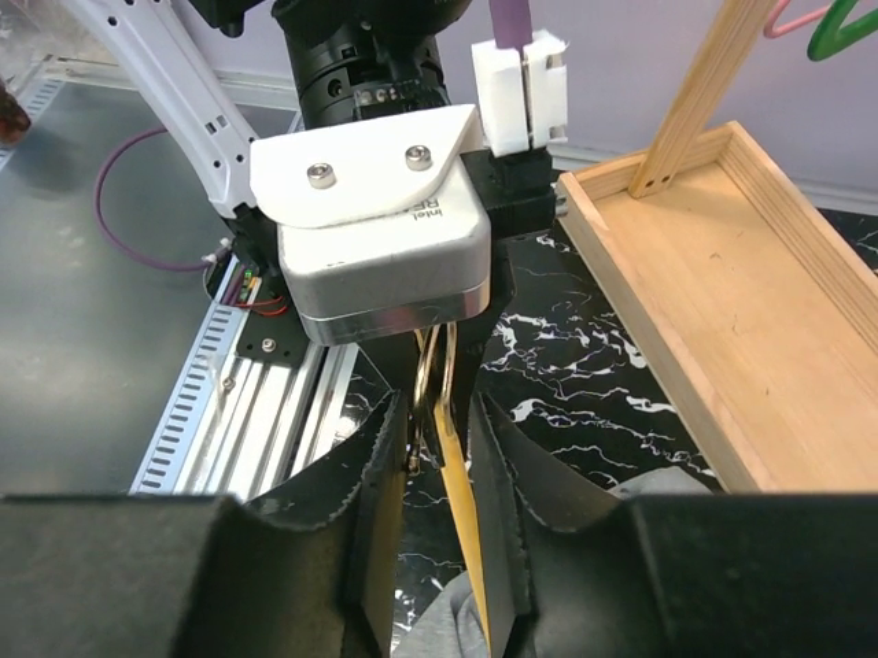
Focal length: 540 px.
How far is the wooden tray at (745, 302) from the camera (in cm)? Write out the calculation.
Physical span ≈ 24.3 cm
Edges: (617, 313), (835, 232)
Span in pixels = √((835 − 617)² + (313 − 232)²) = 233 px
Distance = focal length × physical span / span in pixels = 540 × 24.3 / 233 = 56.3 cm
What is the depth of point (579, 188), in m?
0.58
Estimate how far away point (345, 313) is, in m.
0.11
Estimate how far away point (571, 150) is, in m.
0.71
